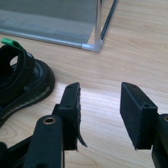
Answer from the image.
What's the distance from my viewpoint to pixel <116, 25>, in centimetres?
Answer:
33.1
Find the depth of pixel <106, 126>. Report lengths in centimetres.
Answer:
21.4
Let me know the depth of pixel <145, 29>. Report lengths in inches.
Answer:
12.6
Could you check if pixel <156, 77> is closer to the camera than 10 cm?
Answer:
No
